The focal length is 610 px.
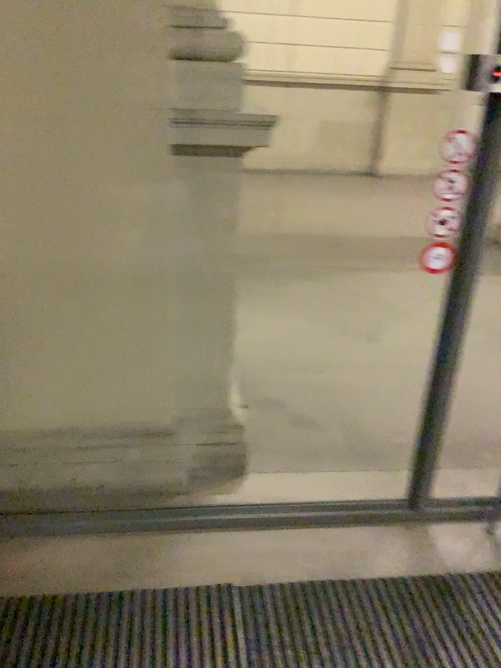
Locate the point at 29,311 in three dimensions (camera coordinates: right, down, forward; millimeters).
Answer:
(-725, -72, 1980)

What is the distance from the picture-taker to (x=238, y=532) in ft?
6.70

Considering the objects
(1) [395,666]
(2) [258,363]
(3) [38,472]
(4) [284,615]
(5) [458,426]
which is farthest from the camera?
(2) [258,363]

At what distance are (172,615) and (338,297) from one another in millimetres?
2871

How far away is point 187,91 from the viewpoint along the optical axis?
180cm

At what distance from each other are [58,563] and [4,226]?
1062 millimetres

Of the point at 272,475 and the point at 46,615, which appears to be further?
the point at 272,475

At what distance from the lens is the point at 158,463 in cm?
223

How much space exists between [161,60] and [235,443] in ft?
4.53

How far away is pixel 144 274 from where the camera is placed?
6.51 ft

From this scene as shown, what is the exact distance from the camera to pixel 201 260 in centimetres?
206

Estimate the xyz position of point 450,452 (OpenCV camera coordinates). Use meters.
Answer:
(0.85, 0.50, 2.59)

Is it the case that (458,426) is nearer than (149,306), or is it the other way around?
(149,306)

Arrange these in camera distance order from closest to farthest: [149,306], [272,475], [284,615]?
[284,615], [149,306], [272,475]

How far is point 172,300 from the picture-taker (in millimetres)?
2056

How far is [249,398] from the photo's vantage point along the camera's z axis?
2946mm

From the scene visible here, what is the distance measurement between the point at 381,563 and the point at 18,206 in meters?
1.61

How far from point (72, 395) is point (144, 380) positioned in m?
0.25

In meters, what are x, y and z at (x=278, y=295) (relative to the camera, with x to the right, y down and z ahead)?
(0.20, -0.27, 4.25)

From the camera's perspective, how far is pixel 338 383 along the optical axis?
3100 mm

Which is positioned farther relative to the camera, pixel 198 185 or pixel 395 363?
pixel 395 363

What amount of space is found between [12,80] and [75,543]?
142cm

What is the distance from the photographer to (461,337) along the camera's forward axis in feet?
6.20
